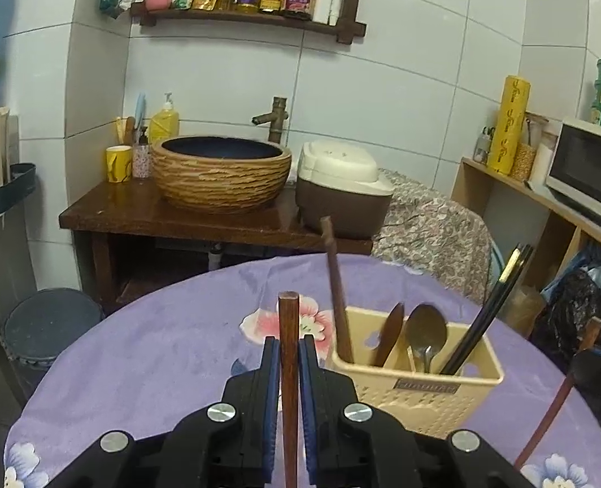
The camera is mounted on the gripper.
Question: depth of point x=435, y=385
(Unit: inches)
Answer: Roughly 8.8 inches

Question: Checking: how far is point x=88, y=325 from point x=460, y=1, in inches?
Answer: Roughly 63.1 inches

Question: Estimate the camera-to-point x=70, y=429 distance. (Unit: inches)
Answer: Roughly 10.2 inches

